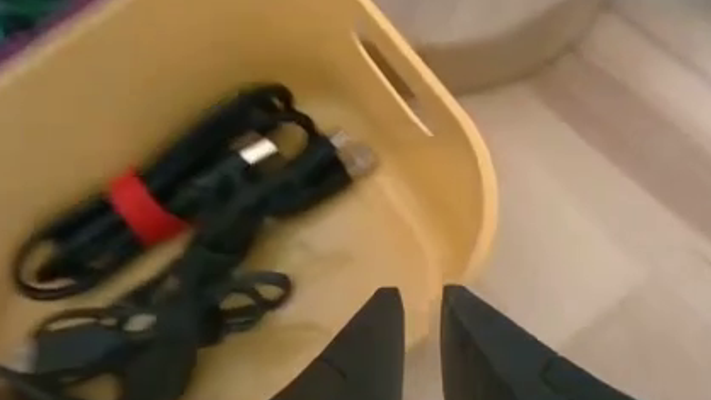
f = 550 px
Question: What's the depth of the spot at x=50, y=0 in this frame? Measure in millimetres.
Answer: ~272 mm

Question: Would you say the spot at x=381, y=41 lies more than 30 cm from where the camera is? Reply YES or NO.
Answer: NO

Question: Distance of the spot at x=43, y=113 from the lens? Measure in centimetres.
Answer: ~19.2 cm

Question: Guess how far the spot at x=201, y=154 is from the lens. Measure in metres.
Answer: ~0.215 m

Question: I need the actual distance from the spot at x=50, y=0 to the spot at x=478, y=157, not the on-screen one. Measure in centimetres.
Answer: ~24.2 cm

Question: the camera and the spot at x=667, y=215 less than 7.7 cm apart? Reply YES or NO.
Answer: NO

